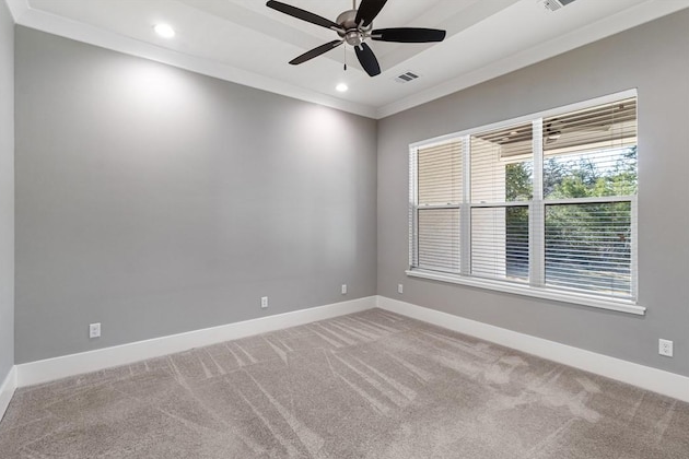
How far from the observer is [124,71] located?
9.73 ft

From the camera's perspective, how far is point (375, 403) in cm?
236

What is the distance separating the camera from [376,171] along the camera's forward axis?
5.02 metres

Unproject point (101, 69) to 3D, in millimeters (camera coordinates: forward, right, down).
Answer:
(2865, -2154, -1418)

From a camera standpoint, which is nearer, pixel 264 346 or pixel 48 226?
pixel 48 226

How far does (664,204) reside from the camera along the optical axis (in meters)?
2.52

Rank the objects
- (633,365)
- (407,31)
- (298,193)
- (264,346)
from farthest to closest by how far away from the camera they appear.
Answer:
(298,193), (264,346), (633,365), (407,31)

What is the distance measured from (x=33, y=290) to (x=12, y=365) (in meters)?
0.57

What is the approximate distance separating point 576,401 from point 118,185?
417cm

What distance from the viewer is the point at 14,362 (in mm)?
2520

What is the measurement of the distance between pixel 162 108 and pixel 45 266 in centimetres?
171

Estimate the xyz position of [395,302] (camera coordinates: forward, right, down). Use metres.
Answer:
(4.74, 0.74, 1.06)

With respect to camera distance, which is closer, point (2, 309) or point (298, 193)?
point (2, 309)

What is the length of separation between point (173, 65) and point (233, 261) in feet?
6.85

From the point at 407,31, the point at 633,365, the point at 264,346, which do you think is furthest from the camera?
the point at 264,346

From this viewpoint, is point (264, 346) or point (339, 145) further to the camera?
point (339, 145)

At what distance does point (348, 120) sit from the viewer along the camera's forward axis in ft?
15.3

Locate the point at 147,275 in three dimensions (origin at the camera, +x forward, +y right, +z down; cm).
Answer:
(310, -190, 45)

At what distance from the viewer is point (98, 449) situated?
1.87 metres

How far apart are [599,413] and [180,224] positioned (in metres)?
3.82

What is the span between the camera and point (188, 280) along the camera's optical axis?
334 cm

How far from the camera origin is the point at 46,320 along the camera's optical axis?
2659 millimetres

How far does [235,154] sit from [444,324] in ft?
10.6
